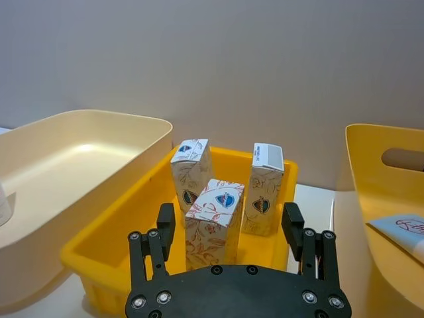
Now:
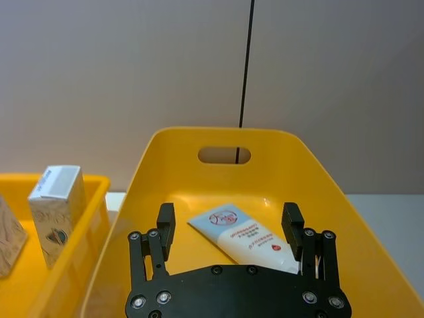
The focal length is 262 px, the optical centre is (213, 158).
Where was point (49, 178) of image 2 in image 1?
[261, 152]
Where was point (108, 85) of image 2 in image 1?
[307, 77]
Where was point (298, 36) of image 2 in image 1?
out of view
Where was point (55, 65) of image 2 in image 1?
[263, 57]
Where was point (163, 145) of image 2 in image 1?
[350, 140]
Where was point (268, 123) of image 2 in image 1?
out of view
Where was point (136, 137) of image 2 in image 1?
[318, 130]
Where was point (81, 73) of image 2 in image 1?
[284, 64]
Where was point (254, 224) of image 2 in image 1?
out of view
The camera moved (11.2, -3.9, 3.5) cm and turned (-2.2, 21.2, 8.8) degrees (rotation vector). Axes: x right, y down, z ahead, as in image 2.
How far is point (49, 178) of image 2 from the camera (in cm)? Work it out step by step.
In image 1: (261, 152)
Lens distortion: small
Corrected for the turn = (261, 152) rotated by (2.2, -21.2, -8.8) degrees = (161, 142)
Parallax in x = 161 − 49 = 112 px
Pixels from centre = 161 − 213 = -52 px
Depth = (focal length × move right − pixels from centre × move ahead) / parallax = (262 × 11.2 − (-52) × 3.5) / 112 = (2934.4 − (-182)) / 112 = 3116.4 / 112 = 27.8 cm
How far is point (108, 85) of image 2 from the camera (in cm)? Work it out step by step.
In image 1: (307, 77)
Lens distortion: small
Corrected for the turn = (307, 77) rotated by (2.2, -21.2, -8.8) degrees = (194, 65)
Parallax in x = 194 − 108 = 86 px
Pixels from centre = 194 − 213 = -19 px
Depth = (focal length × move right − pixels from centre × move ahead) / parallax = (262 × 11.2 − (-19) × 3.5) / 86 = (2934.4 − (-66.5)) / 86 = 3000.9 / 86 = 34.9 cm
